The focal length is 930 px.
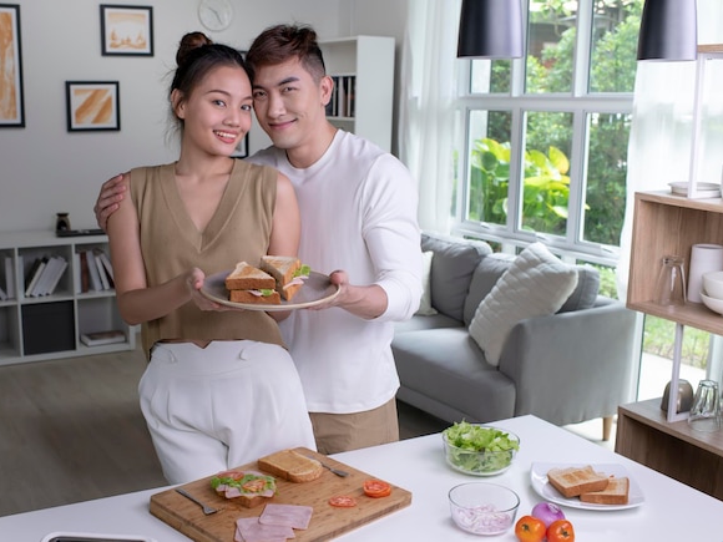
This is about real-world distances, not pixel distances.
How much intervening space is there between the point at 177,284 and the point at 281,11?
488 cm

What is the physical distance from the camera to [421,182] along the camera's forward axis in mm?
5594

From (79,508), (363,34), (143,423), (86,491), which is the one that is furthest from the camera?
(363,34)

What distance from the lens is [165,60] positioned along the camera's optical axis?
592 cm

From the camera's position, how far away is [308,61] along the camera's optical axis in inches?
81.1

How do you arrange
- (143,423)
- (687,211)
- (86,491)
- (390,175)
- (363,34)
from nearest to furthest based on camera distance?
(390,175) < (687,211) < (86,491) < (143,423) < (363,34)

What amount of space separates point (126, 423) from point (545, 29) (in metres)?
2.93

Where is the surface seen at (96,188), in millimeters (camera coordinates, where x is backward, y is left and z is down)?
(-5809, 1662, -516)

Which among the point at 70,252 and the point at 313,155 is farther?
the point at 70,252

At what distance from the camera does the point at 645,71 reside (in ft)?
13.1

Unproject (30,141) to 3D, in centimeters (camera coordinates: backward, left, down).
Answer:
(-556, 199, -78)

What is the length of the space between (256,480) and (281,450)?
0.26 m

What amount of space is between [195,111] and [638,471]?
1188 millimetres

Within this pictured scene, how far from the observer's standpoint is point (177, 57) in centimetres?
209

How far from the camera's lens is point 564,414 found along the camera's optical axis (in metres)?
4.01

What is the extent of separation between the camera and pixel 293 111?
2053 mm

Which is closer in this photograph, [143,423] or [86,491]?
[86,491]

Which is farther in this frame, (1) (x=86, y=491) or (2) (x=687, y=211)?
(1) (x=86, y=491)

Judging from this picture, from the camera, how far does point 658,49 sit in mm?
2303

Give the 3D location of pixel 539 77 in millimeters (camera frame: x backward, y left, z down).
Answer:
(-4957, -951, -1035)

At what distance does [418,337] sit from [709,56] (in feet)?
6.84

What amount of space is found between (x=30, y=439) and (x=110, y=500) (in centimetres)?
272

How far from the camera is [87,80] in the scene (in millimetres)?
5684
